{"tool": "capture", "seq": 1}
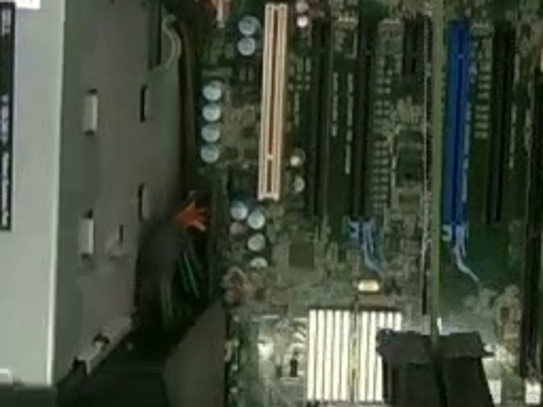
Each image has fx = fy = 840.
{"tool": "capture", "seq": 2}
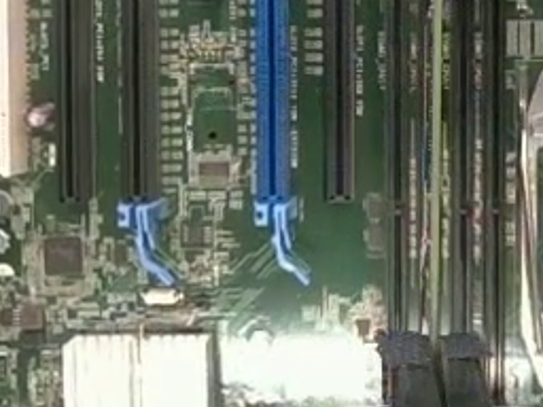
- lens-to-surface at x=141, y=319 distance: 281 millimeters.
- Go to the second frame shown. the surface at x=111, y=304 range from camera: 281 millimeters.
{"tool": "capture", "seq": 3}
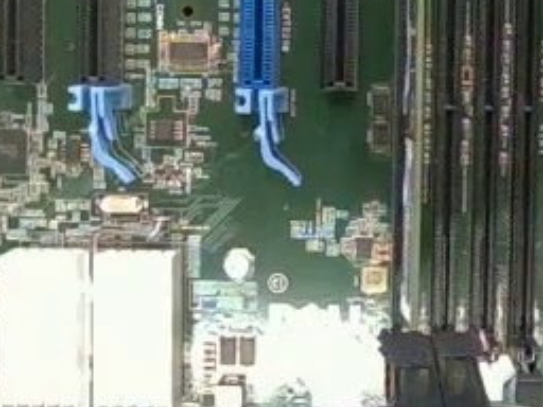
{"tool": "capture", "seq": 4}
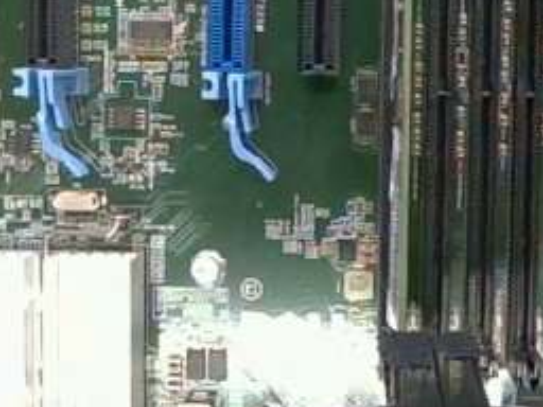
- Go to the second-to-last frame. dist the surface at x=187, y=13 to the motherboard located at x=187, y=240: 60 millimeters.
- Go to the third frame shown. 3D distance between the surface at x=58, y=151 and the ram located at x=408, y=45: 96 millimeters.
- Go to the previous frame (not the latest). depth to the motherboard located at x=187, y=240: 229 millimeters.
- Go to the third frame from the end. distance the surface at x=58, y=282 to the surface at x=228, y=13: 101 millimeters.
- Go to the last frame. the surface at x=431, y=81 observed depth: 191 millimeters.
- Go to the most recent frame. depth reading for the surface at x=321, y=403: 208 millimeters.
